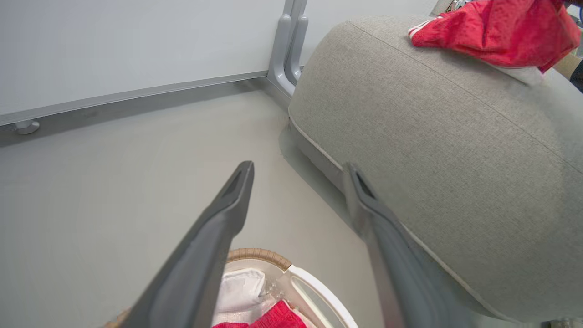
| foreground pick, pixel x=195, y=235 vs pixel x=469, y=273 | pixel x=195, y=235 |
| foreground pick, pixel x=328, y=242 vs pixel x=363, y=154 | pixel x=363, y=154 |
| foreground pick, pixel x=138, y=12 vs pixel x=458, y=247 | pixel x=458, y=247 |
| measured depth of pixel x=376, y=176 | 37.1cm |
